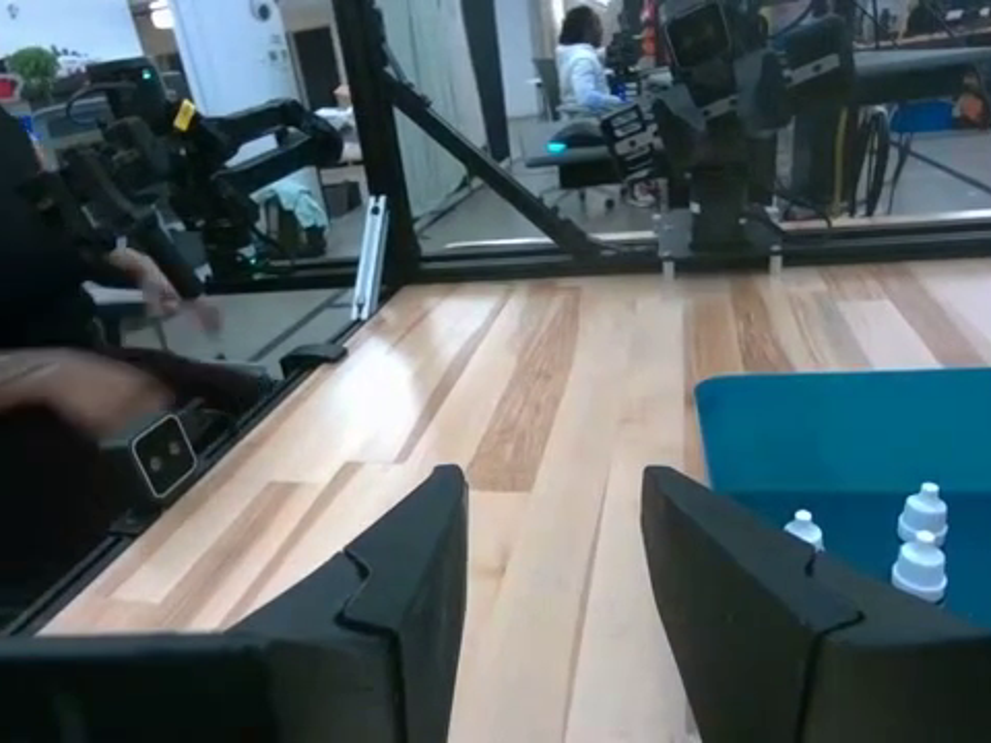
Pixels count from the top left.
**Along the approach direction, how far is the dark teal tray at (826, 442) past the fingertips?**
221 mm

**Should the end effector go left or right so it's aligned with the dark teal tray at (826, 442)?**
right

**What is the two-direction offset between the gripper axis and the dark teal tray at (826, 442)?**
167 mm to the right / 101 mm down

